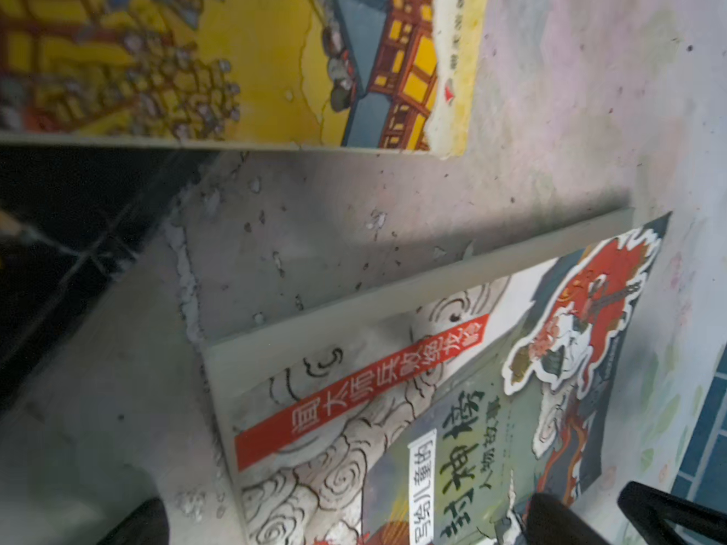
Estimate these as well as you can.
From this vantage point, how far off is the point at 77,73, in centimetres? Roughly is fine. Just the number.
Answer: 5
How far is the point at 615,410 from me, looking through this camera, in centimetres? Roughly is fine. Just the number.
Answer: 27
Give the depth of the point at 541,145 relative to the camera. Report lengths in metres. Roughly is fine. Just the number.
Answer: 0.16
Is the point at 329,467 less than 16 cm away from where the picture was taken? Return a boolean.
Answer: true
